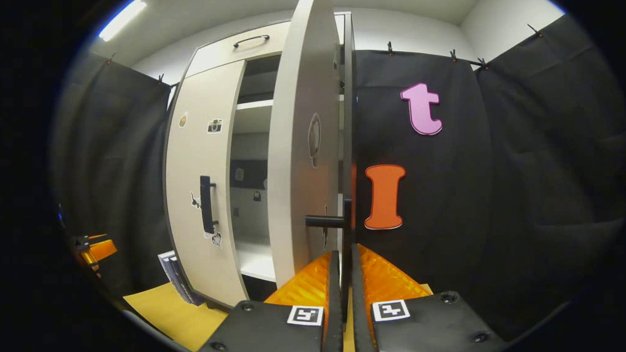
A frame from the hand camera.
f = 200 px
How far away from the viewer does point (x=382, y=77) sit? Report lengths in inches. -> 31.3 inches
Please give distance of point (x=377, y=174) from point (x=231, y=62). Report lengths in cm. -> 71.1 centimeters
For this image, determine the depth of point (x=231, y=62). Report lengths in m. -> 0.432 meters
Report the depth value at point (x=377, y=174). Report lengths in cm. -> 79.0 centimeters
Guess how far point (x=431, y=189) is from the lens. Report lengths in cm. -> 71.8 centimeters
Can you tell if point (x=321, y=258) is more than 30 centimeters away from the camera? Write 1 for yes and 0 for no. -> 0
